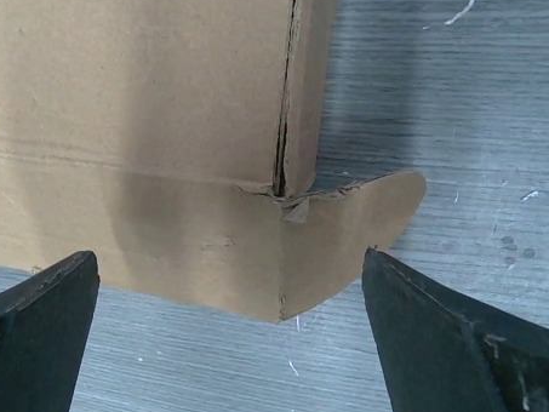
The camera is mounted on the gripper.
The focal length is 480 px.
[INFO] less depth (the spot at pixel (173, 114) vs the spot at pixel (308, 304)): the spot at pixel (173, 114)
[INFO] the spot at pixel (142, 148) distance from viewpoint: 0.147 metres
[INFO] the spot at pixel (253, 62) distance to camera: 0.135 metres
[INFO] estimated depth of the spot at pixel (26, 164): 0.156 metres
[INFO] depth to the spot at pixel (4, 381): 0.087 metres
